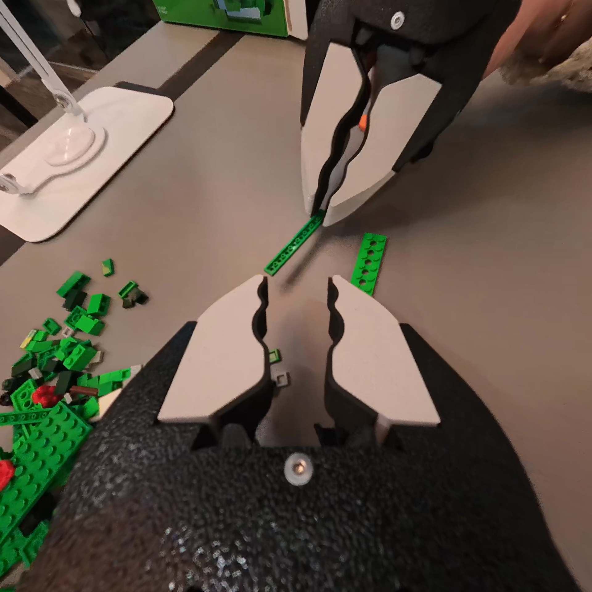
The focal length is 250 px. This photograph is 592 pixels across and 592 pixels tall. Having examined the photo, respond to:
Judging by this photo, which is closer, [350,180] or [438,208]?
[350,180]

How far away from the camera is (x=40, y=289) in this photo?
8.78 inches

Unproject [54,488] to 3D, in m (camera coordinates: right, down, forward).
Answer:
(-0.148, 0.118, 0.152)

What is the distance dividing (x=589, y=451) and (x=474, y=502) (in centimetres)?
13.4

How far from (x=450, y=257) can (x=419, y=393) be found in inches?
5.23

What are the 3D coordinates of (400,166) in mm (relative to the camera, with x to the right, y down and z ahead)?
(58, -73, 139)

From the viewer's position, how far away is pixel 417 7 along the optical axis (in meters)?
0.112

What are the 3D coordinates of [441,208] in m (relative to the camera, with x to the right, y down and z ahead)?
(0.108, -0.065, 0.184)

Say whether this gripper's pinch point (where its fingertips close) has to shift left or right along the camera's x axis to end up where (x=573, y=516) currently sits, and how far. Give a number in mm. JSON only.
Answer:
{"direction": "right", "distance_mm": 123}

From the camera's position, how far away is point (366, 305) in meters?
0.103

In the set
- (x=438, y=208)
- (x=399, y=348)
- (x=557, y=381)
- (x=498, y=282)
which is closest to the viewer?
(x=399, y=348)

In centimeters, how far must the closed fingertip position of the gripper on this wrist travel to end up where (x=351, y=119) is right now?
10.4

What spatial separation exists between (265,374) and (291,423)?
0.089 meters

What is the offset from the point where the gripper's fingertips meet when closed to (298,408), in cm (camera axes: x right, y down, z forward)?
(0.1, 7.6, 0.5)

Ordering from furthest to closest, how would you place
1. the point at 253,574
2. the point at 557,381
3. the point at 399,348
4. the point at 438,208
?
1. the point at 438,208
2. the point at 557,381
3. the point at 399,348
4. the point at 253,574

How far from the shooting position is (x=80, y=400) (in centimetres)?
17.1

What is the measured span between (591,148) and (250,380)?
0.286m

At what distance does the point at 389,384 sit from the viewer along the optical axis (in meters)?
0.071

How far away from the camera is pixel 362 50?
136mm

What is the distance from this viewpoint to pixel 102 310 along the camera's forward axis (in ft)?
0.653

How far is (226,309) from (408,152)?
5.00 inches

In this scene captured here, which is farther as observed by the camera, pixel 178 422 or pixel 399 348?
pixel 399 348

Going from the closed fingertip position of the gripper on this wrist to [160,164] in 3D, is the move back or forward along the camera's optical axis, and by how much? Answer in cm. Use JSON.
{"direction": "forward", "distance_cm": 12.1}

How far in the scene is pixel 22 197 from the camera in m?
0.276

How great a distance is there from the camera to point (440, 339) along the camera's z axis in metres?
0.149

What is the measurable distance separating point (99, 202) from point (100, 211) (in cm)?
1.3

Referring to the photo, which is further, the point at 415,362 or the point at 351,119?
the point at 351,119
